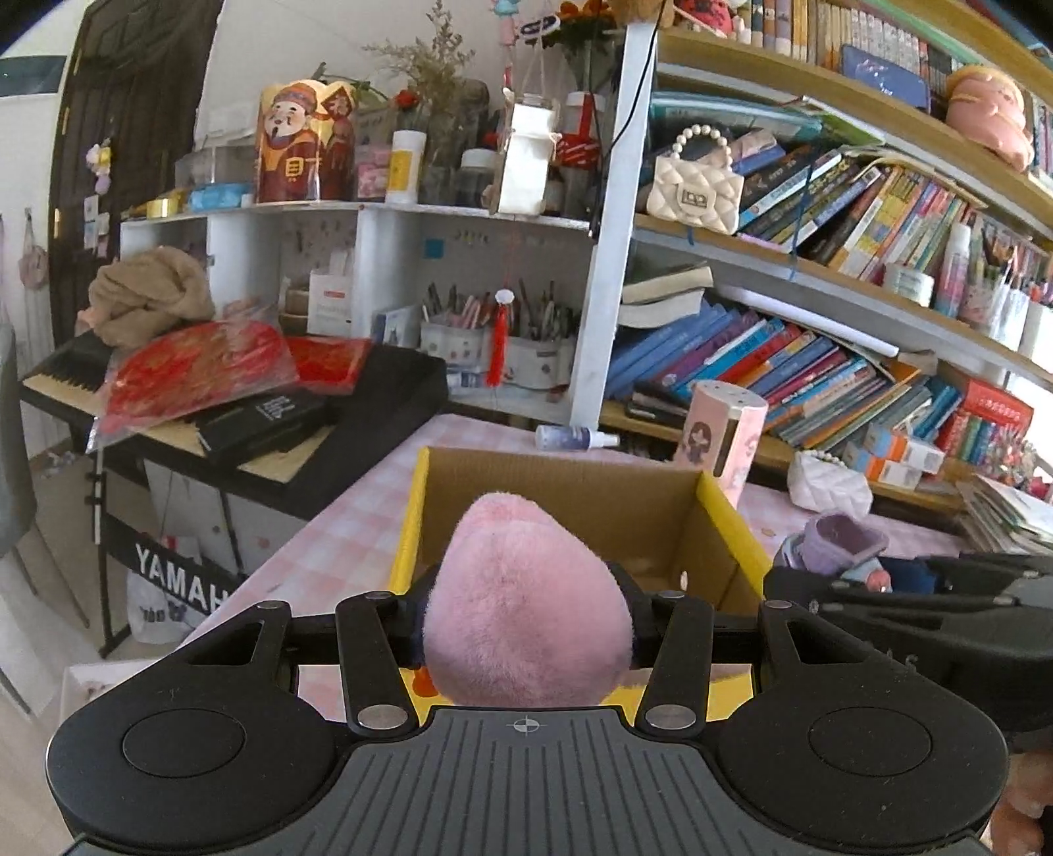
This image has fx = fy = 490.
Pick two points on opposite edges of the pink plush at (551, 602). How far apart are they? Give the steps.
Actual size ≈ 3.9 cm
Edges: (430, 597), (626, 606)
Size in pixels = √((626 - 430)² + (606 - 597)²) = 196 px
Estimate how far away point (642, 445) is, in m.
0.71
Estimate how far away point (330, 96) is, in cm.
62.6
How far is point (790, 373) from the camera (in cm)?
67.0
